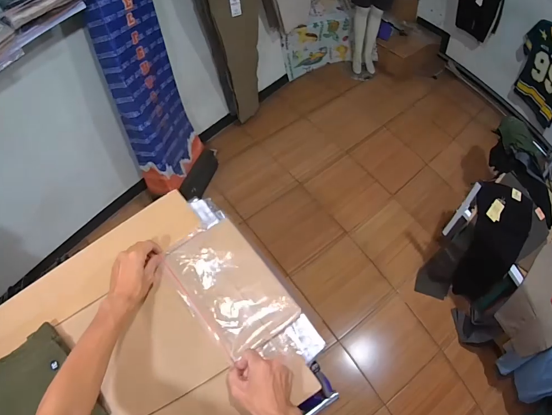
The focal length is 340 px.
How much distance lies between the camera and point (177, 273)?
60.6 cm

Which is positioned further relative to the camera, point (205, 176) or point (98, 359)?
point (205, 176)

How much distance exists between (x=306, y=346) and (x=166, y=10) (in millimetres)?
1674

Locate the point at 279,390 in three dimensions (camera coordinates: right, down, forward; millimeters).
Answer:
(20, 270, 466)

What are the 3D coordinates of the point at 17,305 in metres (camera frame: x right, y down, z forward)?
(-0.528, 0.208, 0.541)

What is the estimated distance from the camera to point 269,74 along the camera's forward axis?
2.174 metres

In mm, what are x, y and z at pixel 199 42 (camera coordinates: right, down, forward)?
(-375, -928, 1727)

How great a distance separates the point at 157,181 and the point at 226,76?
2.386 ft

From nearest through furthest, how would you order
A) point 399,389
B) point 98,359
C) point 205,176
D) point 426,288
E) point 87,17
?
point 98,359
point 87,17
point 399,389
point 426,288
point 205,176

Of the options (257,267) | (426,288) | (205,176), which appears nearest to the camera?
(257,267)

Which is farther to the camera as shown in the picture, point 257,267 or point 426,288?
point 426,288

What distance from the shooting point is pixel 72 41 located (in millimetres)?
1210

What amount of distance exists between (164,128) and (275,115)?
31.57 inches

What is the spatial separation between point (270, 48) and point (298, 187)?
967 millimetres

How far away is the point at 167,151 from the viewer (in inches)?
63.24

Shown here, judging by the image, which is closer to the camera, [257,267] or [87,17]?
[257,267]

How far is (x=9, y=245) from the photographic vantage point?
4.688 feet

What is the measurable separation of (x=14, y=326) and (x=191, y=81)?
62.93 inches

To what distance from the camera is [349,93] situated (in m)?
2.300

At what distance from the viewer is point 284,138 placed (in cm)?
204.4

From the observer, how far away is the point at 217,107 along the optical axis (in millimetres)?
1982

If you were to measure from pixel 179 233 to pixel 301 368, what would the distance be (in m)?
0.357

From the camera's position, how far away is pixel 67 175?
1524 millimetres
